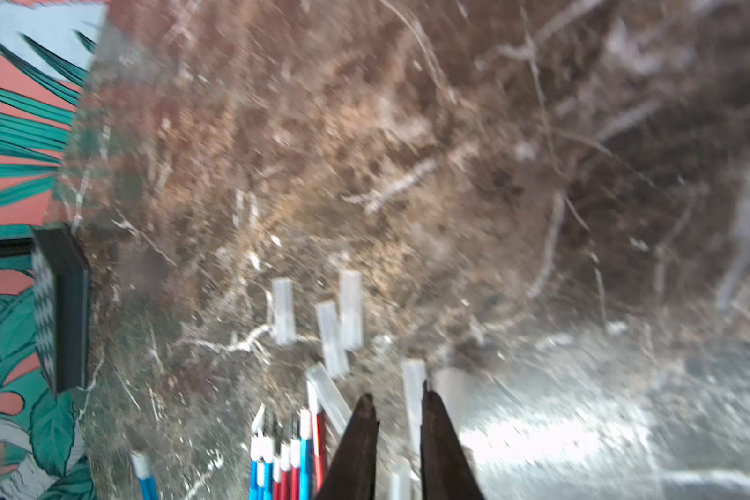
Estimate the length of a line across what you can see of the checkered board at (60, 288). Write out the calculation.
True size ≈ 25.2 cm
Edge pixels: (58, 228), (66, 389)
Size in pixels = √((66 − 58)² + (389 − 228)²) = 161 px
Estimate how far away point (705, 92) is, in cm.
9.7
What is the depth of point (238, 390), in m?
0.269
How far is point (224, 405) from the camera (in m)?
0.285
